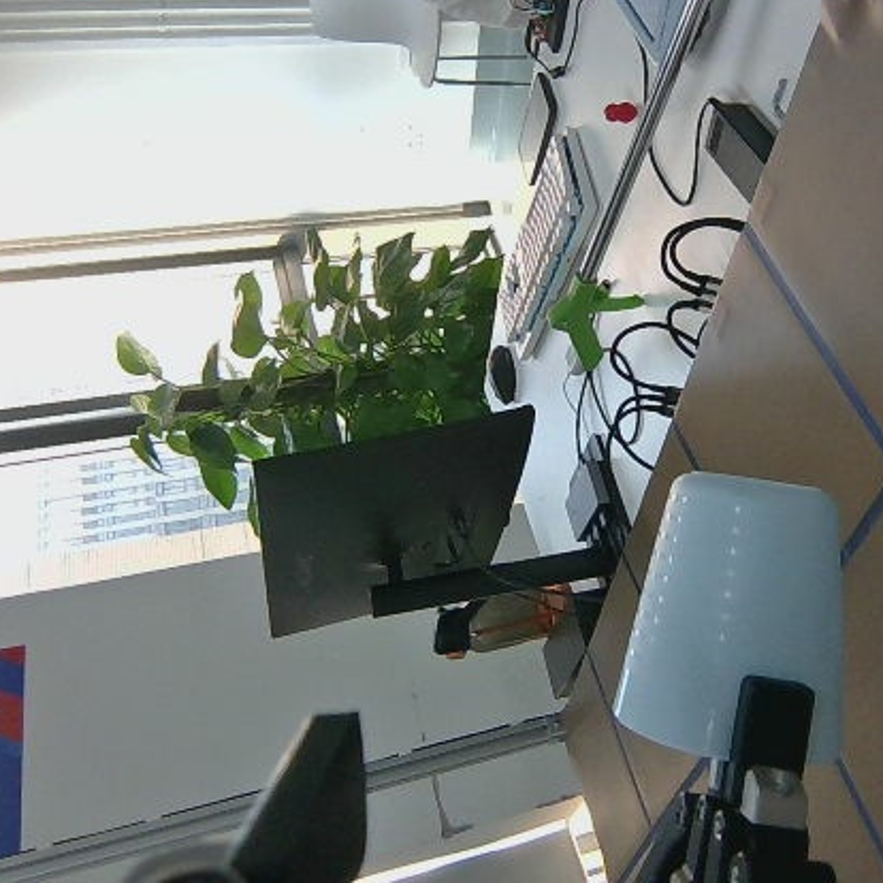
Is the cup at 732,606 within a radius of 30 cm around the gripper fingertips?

yes

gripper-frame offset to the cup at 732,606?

right: 3.4 cm / down: 3.4 cm / forward: 15.2 cm

